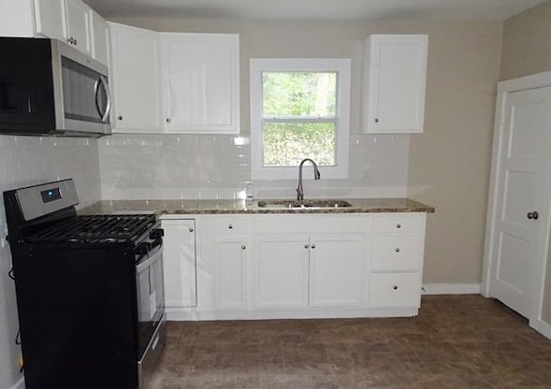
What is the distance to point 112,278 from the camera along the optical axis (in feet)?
6.69

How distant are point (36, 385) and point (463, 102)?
3.84m

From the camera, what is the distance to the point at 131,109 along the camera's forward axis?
9.70 feet

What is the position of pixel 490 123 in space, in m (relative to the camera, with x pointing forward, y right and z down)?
(3.54, 1.96, -0.64)

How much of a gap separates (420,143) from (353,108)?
2.31 feet

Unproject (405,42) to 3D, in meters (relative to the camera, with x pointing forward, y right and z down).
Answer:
(3.09, 1.04, -1.21)

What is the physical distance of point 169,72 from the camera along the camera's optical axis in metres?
3.06

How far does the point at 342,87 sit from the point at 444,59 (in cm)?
95

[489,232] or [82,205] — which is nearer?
[82,205]

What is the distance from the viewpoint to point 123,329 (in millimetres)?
2076

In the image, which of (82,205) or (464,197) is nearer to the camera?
(82,205)

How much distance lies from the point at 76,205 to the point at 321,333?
204 cm

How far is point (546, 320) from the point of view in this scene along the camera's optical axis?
292 centimetres

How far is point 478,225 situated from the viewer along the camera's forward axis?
368 centimetres

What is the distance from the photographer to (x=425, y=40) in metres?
3.09

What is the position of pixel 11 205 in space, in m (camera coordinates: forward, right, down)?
(2.00, -1.39, 0.06)

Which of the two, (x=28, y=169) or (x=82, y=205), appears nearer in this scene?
(x=28, y=169)

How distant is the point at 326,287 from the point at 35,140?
2323 mm

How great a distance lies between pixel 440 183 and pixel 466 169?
0.91 feet

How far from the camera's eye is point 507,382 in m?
2.35

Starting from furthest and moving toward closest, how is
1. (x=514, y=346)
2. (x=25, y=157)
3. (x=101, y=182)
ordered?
(x=101, y=182) → (x=514, y=346) → (x=25, y=157)

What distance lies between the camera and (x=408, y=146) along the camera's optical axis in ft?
11.6

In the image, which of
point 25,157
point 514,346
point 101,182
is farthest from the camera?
point 101,182
